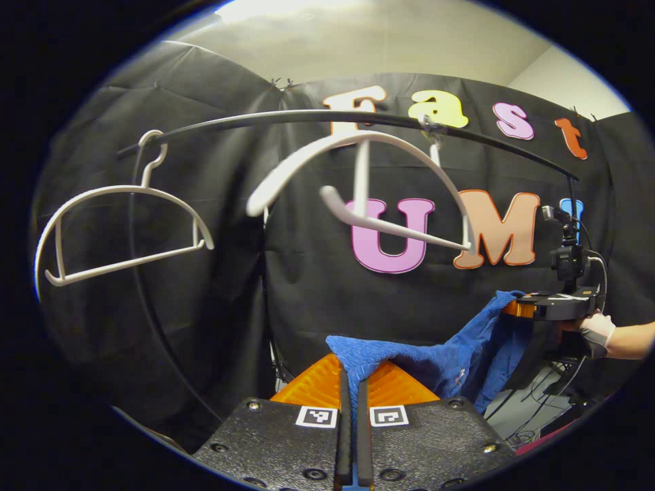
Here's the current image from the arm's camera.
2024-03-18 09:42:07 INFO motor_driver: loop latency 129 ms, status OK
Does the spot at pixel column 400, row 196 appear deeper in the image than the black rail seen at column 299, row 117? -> yes
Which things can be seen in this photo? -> In view are two white hangers on a black rail, a blue cloth, colourful letters, black curtains, a gripper with orange fingers, another handheld device and a gloved hand.
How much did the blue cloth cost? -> The photo can't show what the blue cloth cost, so I can't tell.
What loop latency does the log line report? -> 129 ms
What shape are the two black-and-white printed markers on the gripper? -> The printed markers are roughly square.
